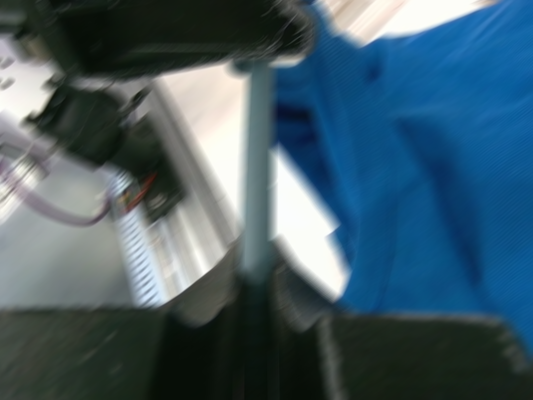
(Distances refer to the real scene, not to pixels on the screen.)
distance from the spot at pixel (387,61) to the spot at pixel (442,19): 3.4 inches
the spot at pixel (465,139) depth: 7.7 inches
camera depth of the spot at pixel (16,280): 23.3 inches
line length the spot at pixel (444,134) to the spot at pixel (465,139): 0.6 inches
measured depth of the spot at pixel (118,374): 1.2 inches
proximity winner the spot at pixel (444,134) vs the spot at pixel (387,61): the spot at pixel (444,134)
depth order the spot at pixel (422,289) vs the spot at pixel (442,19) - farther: the spot at pixel (442,19)
